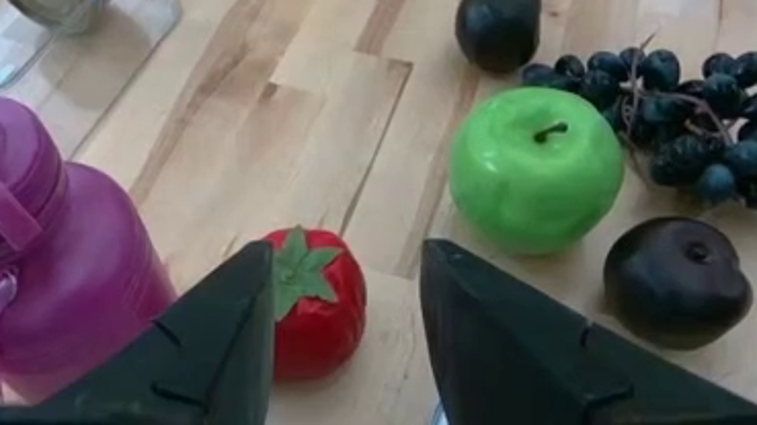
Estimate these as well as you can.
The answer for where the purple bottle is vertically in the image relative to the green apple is down.
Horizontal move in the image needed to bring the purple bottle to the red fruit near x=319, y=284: right.
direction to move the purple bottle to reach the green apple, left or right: right
